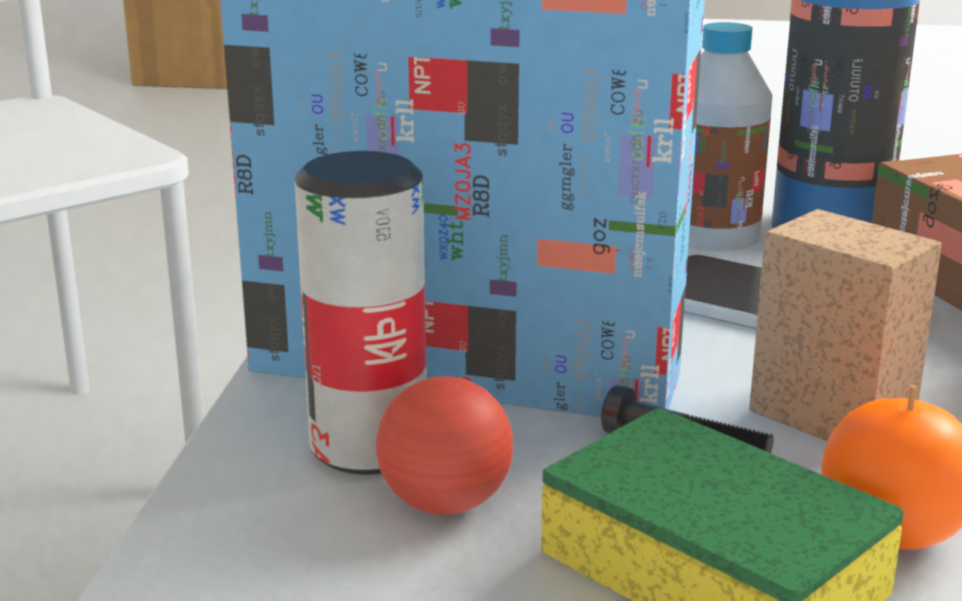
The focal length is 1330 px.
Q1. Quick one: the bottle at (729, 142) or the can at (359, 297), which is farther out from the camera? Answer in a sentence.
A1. I'd go with the bottle.

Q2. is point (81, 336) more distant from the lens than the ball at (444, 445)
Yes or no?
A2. Yes

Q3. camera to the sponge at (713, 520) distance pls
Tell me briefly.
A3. Estimated at 481 mm.

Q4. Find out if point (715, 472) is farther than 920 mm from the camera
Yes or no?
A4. No

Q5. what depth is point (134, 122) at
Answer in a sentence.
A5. It's roughly 3440 mm from the lens.

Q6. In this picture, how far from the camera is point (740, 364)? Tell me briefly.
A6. About 686 mm from the camera.

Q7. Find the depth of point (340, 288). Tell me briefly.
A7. Estimated at 546 mm.

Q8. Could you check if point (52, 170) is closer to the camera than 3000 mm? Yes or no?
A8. Yes

